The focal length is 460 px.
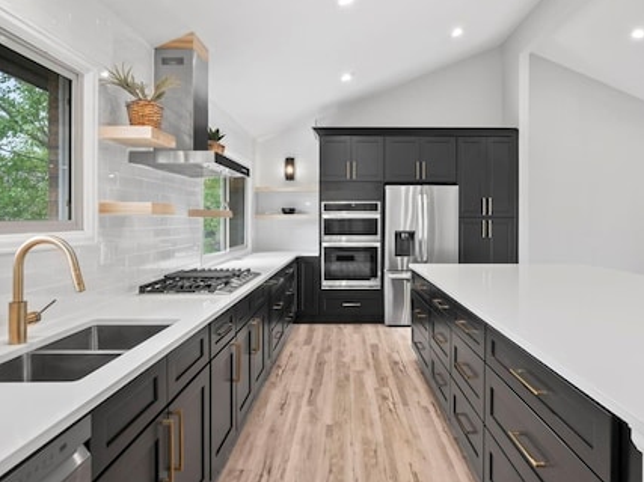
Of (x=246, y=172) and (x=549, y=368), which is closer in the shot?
(x=549, y=368)

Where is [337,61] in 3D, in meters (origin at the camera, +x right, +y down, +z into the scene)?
(0.16, -1.77, 4.49)

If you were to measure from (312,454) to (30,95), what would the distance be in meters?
2.15

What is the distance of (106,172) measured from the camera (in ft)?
7.98

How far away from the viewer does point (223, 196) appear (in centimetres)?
515

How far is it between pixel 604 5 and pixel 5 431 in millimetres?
5180

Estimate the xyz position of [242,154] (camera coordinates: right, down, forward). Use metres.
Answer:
(-0.96, -1.06, 5.67)

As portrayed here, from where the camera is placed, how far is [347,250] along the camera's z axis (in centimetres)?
559

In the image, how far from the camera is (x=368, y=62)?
4.84 metres

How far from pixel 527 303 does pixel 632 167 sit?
16.0 ft

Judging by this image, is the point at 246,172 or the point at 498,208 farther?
the point at 498,208

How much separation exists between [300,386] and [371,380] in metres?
0.56

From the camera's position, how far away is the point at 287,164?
6.34 metres

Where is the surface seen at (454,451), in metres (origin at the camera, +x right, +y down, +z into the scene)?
(0.72, 1.14, 2.46)

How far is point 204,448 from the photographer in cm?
193

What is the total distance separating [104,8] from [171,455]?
2.15 meters

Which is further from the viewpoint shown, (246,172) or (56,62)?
(246,172)

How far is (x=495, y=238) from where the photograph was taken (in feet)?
17.9

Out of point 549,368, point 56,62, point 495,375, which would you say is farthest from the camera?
point 56,62

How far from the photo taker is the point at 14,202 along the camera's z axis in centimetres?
189

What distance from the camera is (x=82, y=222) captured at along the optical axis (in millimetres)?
2244

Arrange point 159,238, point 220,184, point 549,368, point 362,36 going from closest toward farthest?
1. point 549,368
2. point 159,238
3. point 362,36
4. point 220,184

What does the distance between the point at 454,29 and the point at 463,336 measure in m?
3.81
